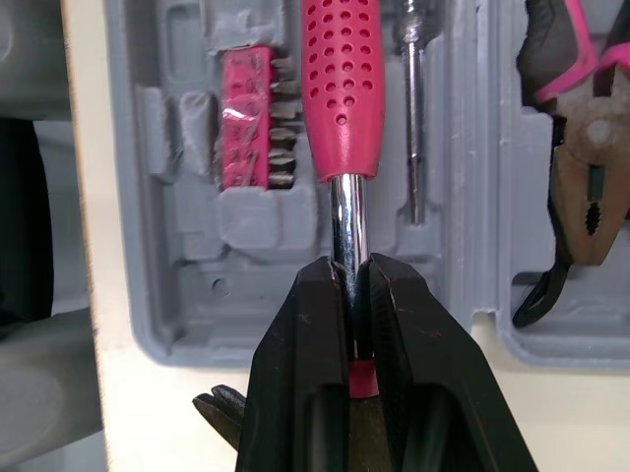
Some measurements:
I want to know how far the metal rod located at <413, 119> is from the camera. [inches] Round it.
Approximately 5 in

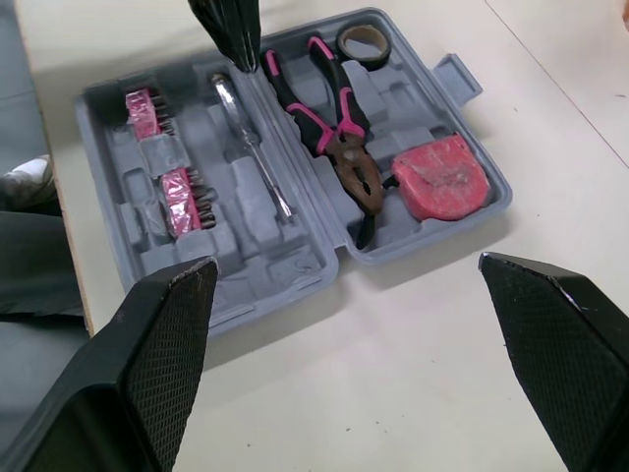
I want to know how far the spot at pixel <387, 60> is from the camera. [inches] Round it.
Approximately 12 in

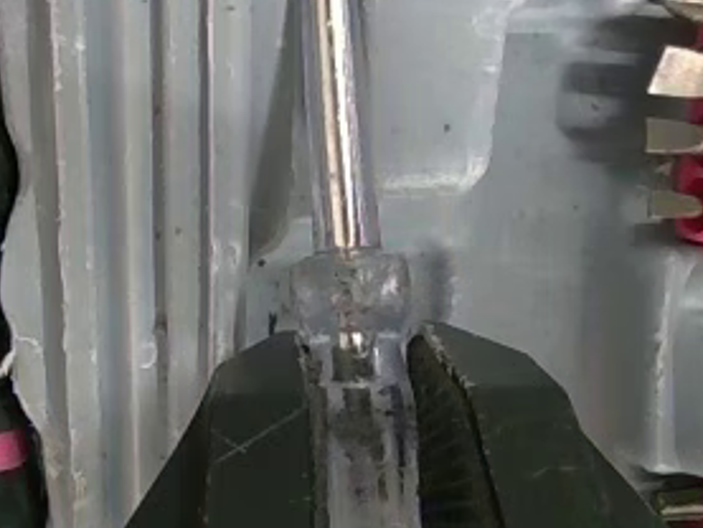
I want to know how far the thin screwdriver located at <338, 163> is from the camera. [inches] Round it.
Approximately 4 in

